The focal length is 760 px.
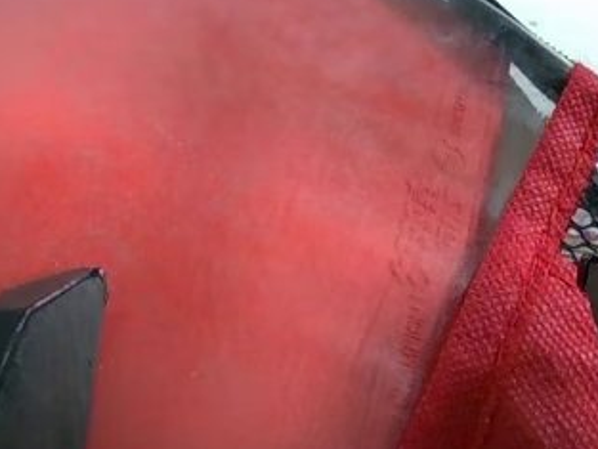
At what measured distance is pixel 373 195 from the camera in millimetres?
131

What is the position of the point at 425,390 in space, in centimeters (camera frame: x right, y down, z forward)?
(1.9, 2.5, 11.3)

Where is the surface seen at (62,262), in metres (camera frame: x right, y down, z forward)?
(-0.035, 0.006, 0.111)

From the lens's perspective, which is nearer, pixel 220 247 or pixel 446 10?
pixel 220 247

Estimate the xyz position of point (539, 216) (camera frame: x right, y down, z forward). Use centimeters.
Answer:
(4.1, -0.1, 13.0)

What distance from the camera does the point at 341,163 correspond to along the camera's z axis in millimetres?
134

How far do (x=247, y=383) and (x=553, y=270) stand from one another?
0.174 ft

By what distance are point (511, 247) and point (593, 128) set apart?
37 millimetres

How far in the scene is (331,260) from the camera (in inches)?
4.75

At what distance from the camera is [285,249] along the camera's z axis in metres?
0.120

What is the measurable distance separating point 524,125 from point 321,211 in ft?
0.153

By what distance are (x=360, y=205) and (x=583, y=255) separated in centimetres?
3.8

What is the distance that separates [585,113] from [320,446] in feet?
0.283

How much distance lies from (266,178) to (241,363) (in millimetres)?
35

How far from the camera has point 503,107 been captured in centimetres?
14.8

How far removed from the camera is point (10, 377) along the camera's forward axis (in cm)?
6.9

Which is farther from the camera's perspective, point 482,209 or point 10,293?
point 482,209

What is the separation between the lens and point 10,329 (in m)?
0.076

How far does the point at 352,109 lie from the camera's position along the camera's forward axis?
0.143 metres

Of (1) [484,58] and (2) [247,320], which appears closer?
(2) [247,320]

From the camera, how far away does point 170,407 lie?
0.102 metres
